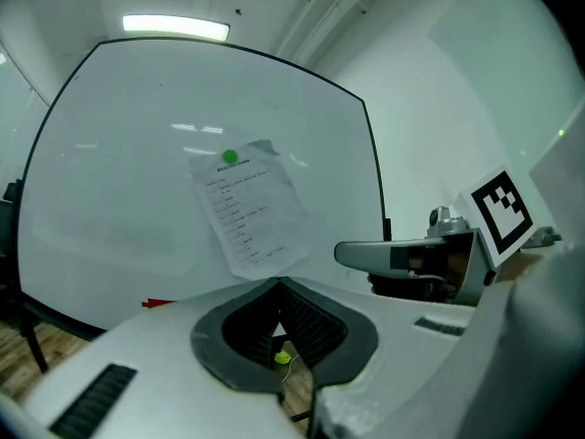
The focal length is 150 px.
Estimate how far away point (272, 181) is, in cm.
36.0
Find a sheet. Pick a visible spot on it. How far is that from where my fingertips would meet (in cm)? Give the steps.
Where the fingertips would meet: at (285, 274), depth ≈ 11.0 cm
Sheet: at (251, 209), depth ≈ 33.1 cm
Forward = object depth − fingertip depth = 33.1 − 11.0 = 22.1 cm
Right of the fingertips ≈ -6.0 cm
Down from the fingertips ≈ -4.0 cm
Total distance = √(forward² + right² + down²) = √(22.1² + (-6.0)² + (-4.0)²) = 23.2 cm
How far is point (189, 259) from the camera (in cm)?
27.0
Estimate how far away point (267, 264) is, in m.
0.323
